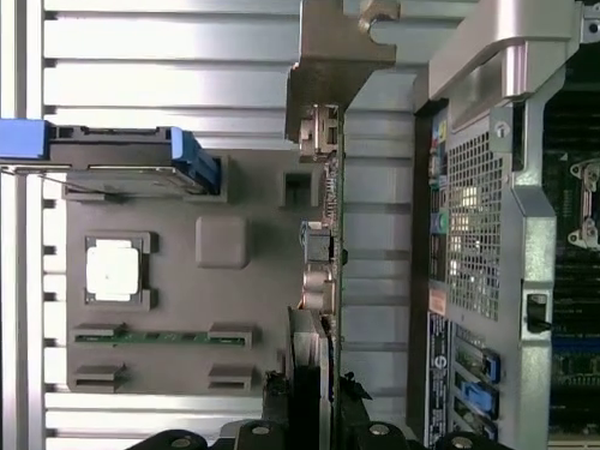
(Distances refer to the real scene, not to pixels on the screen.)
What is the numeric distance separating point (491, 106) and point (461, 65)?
0.032 metres

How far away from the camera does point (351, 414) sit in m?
0.126

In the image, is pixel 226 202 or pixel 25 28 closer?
pixel 226 202

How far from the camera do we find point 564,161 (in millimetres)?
393

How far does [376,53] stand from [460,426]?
33.9cm

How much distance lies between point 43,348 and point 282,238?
9.02 inches

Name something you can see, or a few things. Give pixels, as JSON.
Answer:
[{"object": "gpu", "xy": [323, 269]}]

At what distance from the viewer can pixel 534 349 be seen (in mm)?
239

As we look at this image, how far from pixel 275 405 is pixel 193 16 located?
0.371 m

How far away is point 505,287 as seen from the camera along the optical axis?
257mm

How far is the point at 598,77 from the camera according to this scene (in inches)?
14.47

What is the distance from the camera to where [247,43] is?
40.9 cm

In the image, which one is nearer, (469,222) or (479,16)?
(479,16)

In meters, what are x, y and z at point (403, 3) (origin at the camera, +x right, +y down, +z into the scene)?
(0.088, -0.188, 0.412)

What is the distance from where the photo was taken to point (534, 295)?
24.0 cm

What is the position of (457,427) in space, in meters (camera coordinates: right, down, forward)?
(0.127, 0.163, 0.371)

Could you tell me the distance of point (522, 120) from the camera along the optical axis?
0.259 m

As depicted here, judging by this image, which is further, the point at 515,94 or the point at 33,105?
the point at 33,105
